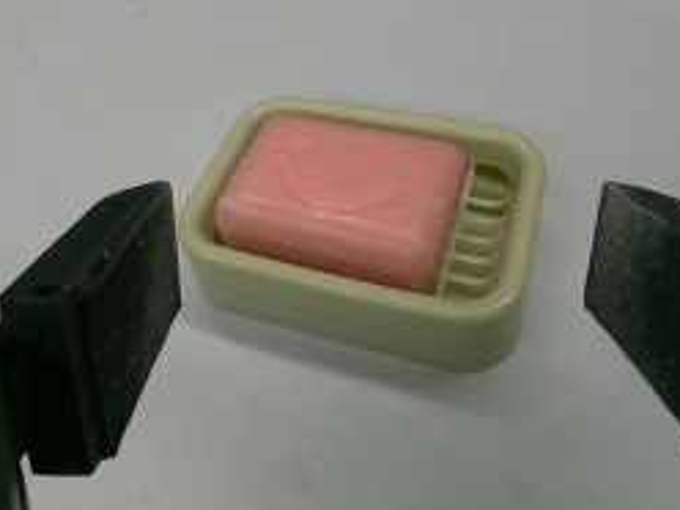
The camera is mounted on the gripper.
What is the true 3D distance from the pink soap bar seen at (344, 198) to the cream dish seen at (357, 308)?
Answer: About 3.6 cm
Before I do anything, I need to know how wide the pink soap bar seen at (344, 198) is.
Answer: About 7.7 cm
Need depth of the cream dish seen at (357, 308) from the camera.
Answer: About 19.2 cm
